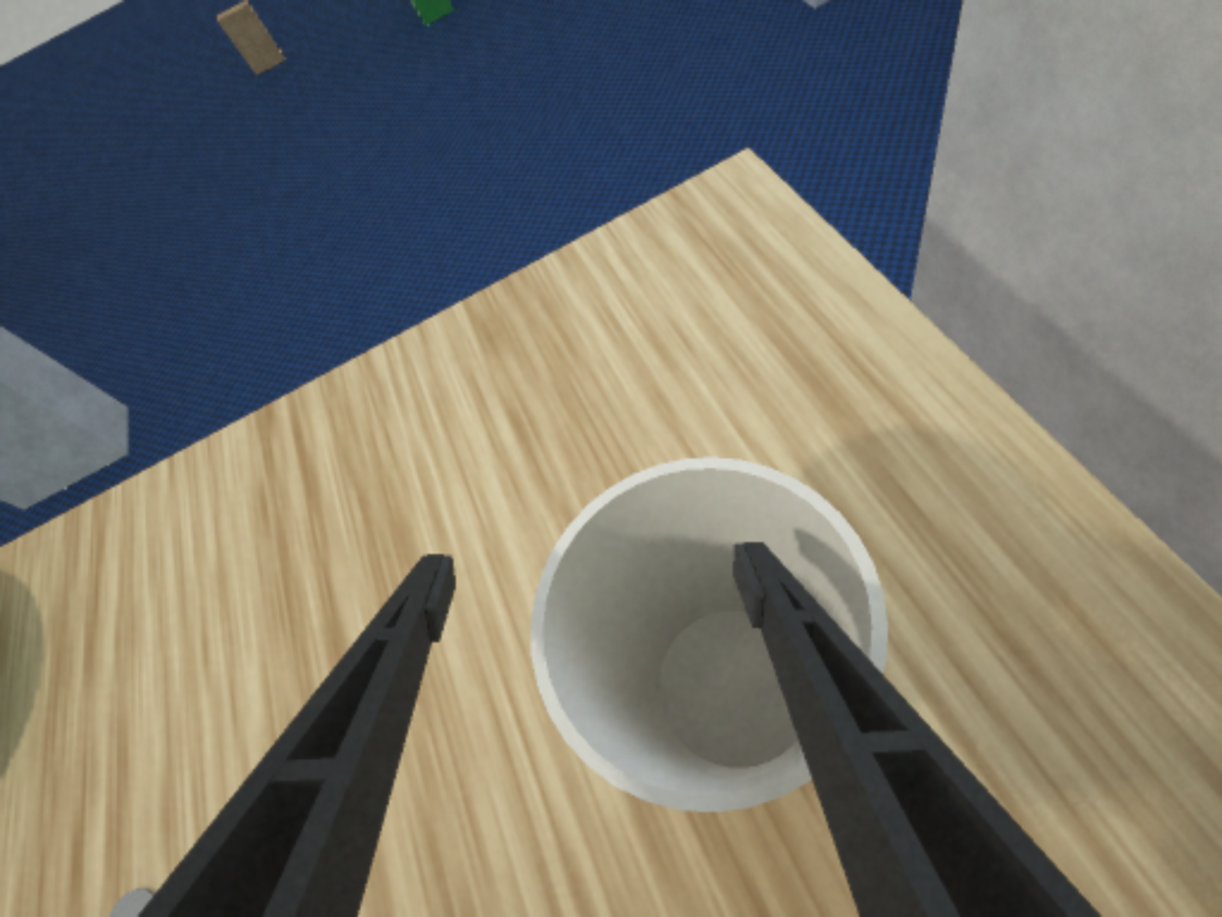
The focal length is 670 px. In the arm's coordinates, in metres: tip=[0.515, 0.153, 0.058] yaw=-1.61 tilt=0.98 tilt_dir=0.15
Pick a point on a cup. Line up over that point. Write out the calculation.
Cup: at (683, 631)
Going straight down, the gripper lands at: (666, 654)
Gap right in the image ≈ 0.007 m
Gap up in the image ≈ 0.006 m
Image right, in the arm's axes = (cos(yaw), sin(yaw)) = (cos(-1.61), sin(-1.61)) = (-0.039, -0.999)
Image up, in the arm's axes = (-sin(yaw), cos(yaw)) = (0.999, -0.039)
Move = gap right × image right + gap up × image up = 0.007 × (-0.039, -0.999) + 0.006 × (0.999, -0.039) = (0.006, -0.007) m
New position = tip + move = (0.515, 0.153) + (0.006, -0.007) = (0.521, 0.146) m
Length of the move = √(0.006² + (-0.007)²) = 0.009 m
Lined up before moving (within 0.02 m)? 0.009 < 0.02, so yes
